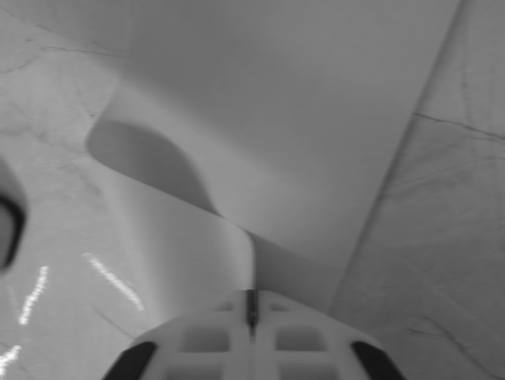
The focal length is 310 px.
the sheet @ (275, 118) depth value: 88mm
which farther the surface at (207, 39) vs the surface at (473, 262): the surface at (207, 39)
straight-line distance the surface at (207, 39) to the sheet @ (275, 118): 33mm
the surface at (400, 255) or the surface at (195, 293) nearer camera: the surface at (400, 255)
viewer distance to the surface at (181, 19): 98mm
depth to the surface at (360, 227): 81mm
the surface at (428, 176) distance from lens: 73mm
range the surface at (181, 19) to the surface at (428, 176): 85mm
